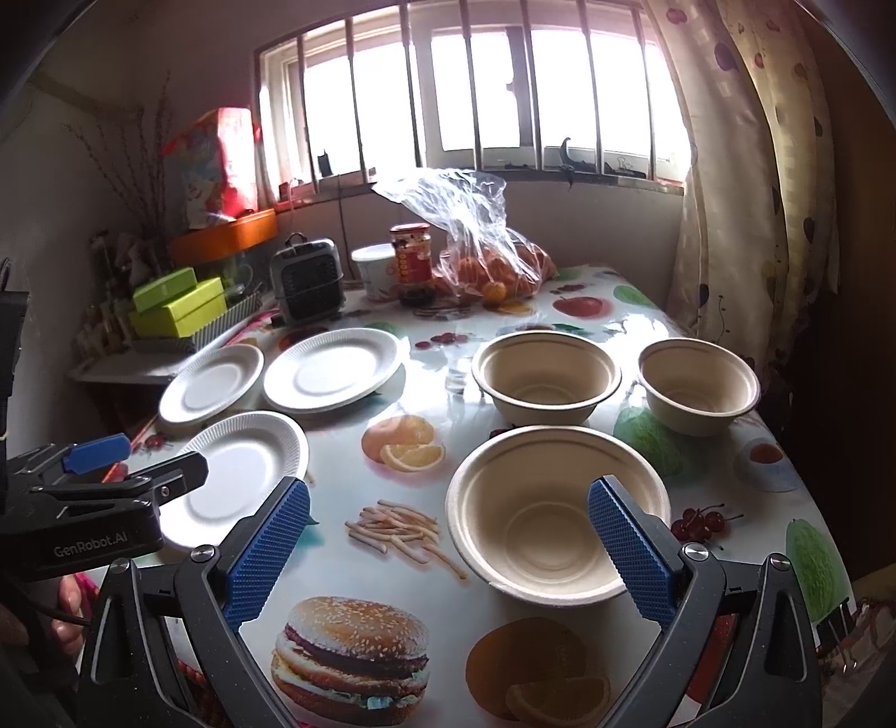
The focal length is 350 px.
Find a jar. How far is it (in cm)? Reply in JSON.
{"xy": [409, 238], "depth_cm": 50.6}
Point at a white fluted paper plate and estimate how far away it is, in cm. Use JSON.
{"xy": [222, 375], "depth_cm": 41.8}
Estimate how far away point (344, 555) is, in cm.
20.5
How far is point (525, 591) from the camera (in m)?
0.136
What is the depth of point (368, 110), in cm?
63.0
